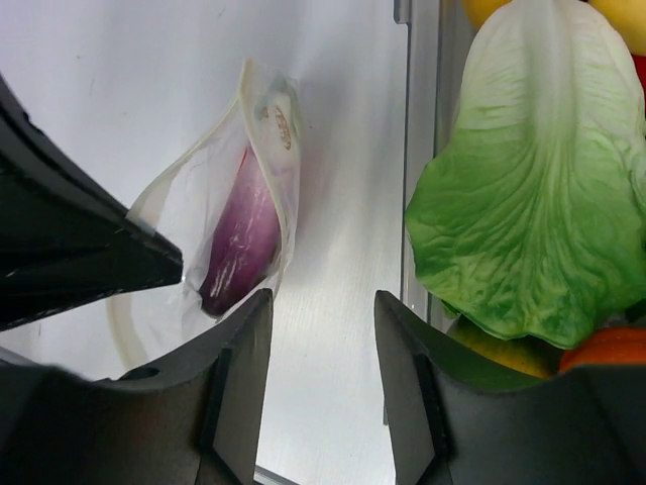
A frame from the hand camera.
### The point at column 164, row 150 — depth?
About 35.6 centimetres.

### Measure how far the point at column 599, row 182 and the point at column 164, row 150 are from each other.
About 33.0 centimetres.

### The point at column 581, row 61 — depth?
About 17.5 centimetres.

### How far does the point at column 435, row 395 lie from the point of view of this shot?
About 6.8 centimetres.

### Does the point at column 140, row 138 or the point at column 223, row 462 sit farther from the camera?
The point at column 140, row 138.

